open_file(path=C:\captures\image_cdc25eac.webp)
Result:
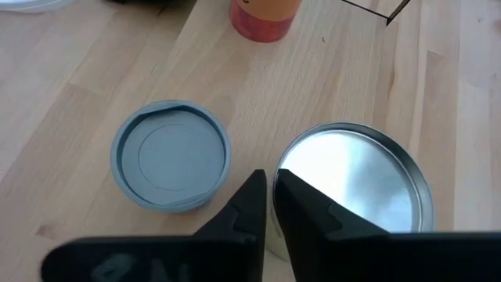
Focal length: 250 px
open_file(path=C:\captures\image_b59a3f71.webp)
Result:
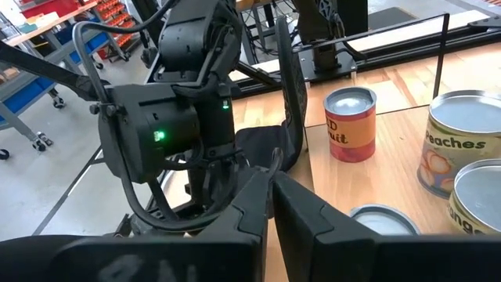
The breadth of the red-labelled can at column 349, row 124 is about 6 cm.
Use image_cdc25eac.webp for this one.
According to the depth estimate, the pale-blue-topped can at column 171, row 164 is 14 cm from the camera.
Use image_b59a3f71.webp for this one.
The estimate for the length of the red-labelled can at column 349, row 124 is 10 cm.
